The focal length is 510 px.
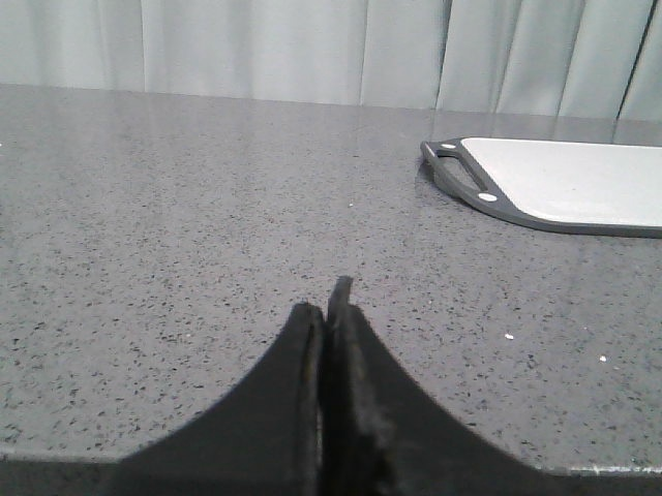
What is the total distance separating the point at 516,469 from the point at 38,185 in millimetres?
428

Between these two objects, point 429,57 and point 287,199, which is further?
point 429,57

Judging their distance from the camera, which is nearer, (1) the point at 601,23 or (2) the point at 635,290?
(2) the point at 635,290

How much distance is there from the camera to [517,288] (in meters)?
0.300

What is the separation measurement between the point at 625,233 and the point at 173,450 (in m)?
0.395

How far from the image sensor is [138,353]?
229mm

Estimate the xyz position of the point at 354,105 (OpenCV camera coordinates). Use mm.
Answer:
(33, -178, 757)

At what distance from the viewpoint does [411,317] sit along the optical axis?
267 mm

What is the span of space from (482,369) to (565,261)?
0.139 m

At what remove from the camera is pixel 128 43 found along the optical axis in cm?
72.1

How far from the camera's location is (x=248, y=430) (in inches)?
2.63

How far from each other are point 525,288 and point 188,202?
0.812ft

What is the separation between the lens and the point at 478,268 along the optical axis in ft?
1.052

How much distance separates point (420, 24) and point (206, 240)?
520mm

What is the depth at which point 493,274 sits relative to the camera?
315 millimetres

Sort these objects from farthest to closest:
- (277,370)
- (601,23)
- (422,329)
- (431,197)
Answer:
1. (601,23)
2. (431,197)
3. (422,329)
4. (277,370)

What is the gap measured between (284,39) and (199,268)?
516 mm

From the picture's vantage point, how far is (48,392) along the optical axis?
205mm

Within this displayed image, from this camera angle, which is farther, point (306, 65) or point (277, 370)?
point (306, 65)

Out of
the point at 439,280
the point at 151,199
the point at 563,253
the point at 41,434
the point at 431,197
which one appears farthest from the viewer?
the point at 431,197

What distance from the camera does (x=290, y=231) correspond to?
1.158 ft

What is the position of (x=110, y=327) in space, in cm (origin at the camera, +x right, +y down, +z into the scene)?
(-10.7, 4.9, 24.5)

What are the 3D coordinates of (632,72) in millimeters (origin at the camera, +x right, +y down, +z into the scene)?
(442, -224, 752)
